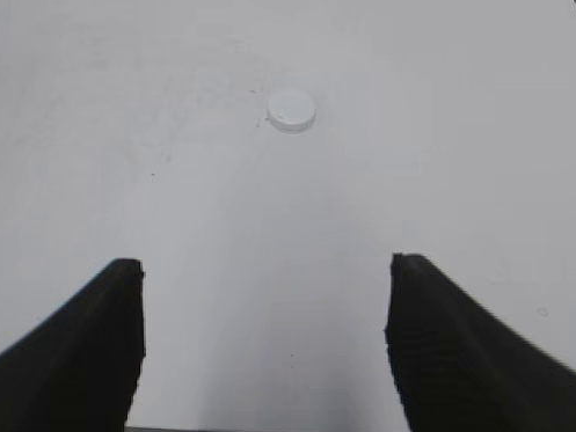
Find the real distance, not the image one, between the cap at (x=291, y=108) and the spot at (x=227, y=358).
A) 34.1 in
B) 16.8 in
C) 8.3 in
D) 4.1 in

C

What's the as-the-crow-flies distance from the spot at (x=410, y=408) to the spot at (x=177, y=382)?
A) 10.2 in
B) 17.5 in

A

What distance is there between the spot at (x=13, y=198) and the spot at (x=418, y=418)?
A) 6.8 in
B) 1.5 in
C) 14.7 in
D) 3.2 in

C

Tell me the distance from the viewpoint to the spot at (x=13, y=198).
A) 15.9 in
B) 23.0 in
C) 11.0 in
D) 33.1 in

A

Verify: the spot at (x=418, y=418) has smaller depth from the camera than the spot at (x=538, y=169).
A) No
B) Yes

B

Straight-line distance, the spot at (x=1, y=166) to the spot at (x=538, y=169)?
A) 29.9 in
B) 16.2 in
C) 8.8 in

B

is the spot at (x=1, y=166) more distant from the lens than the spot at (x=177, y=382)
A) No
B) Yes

B

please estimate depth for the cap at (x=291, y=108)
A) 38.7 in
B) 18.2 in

B

